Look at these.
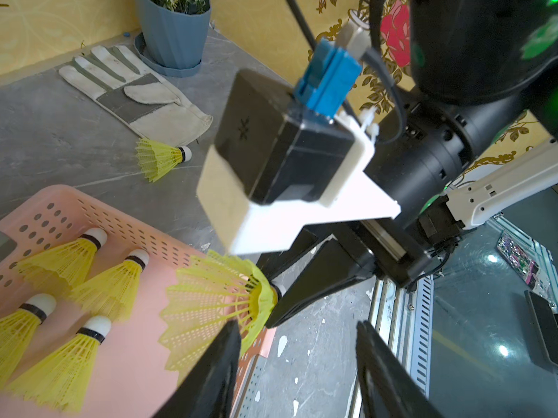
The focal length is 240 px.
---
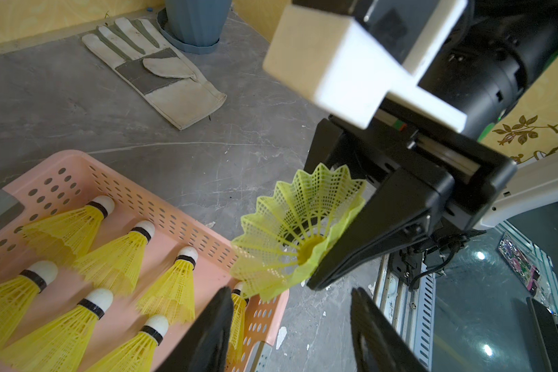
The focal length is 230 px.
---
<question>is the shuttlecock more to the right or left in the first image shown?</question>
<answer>Left</answer>
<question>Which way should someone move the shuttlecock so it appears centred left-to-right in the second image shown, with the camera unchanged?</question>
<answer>Right</answer>
